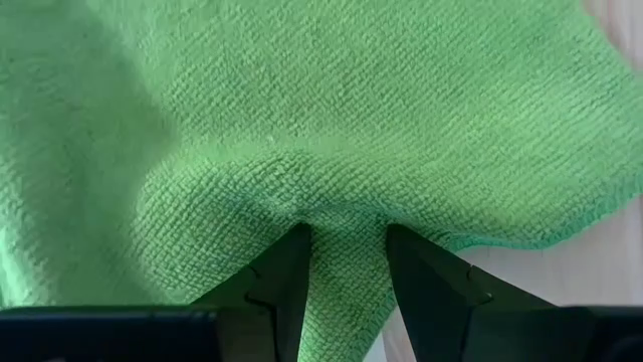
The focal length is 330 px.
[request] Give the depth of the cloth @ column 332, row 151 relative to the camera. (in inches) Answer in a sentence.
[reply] The depth of the cloth @ column 332, row 151 is 4.0 inches.
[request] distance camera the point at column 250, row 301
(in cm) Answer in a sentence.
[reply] In camera coordinates, the point at column 250, row 301 has a depth of 5.8 centimetres.
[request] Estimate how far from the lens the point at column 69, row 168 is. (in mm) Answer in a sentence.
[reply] The range from the camera to the point at column 69, row 168 is 106 millimetres.
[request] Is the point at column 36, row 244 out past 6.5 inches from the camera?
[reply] no
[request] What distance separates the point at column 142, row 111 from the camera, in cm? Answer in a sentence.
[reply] Relative to the camera, the point at column 142, row 111 sits at a depth of 10.9 centimetres.
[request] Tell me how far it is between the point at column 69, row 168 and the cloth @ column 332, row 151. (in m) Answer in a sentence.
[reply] In the real scene, the point at column 69, row 168 and the cloth @ column 332, row 151 are separated by 0.087 metres, point to point.
